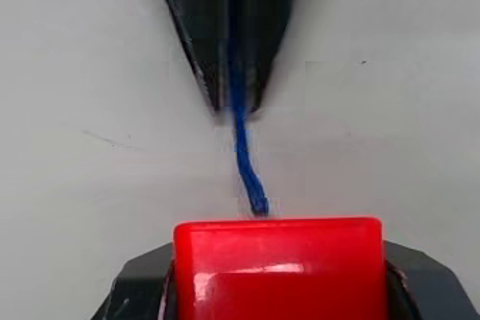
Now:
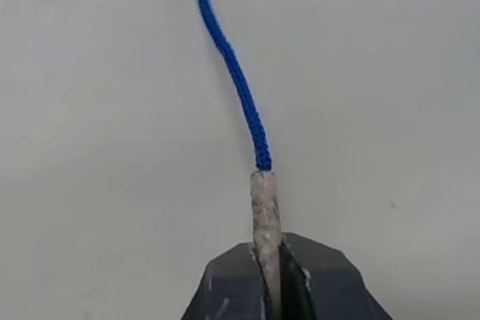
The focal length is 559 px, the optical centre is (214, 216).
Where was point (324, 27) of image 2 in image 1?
out of view
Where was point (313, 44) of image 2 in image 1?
out of view
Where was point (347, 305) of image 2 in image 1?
on the gripper
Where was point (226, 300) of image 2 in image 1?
on the gripper
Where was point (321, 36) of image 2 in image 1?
out of view
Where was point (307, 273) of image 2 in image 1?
on the gripper
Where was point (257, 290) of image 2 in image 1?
on the gripper
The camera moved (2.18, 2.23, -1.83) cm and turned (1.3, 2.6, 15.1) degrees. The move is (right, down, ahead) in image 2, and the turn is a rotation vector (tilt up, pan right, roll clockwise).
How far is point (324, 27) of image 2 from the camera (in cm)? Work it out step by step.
Same point in image 1: out of view, so can't triangulate
Depth by eye ≈ 13.0 cm
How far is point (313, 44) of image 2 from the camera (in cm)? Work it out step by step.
Same point in image 1: out of view, so can't triangulate
Depth by eye ≈ 12.8 cm
